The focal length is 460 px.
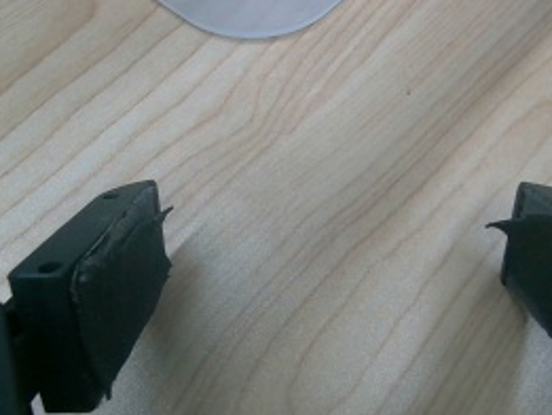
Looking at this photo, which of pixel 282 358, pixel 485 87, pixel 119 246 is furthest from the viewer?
pixel 485 87

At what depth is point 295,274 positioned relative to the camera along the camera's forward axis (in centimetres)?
10.2

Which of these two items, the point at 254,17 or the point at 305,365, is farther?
the point at 254,17

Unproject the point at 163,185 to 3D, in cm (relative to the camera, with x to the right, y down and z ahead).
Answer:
(-2.7, -0.5, 11.4)

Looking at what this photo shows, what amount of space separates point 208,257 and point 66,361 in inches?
1.75

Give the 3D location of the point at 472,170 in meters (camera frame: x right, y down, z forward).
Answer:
(0.049, -0.009, 0.111)

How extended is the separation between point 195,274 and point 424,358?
52 mm

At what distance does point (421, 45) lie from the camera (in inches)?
5.12

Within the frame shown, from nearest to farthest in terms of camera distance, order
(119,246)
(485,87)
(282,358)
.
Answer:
(119,246) → (282,358) → (485,87)

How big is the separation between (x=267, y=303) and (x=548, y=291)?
5.4 cm

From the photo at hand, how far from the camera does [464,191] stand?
0.357 feet

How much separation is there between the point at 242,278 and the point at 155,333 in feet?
0.070

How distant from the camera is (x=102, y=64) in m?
0.132

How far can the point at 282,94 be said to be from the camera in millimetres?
125

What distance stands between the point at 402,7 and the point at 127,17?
82 mm

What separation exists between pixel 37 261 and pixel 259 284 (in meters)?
0.048

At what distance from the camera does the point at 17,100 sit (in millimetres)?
128

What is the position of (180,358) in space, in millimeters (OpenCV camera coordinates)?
(-20, 31, 95)

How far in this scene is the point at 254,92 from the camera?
125 millimetres

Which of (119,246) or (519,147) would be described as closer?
(119,246)

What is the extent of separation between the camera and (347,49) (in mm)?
131

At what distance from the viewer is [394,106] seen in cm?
12.1

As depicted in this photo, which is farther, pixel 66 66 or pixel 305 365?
pixel 66 66
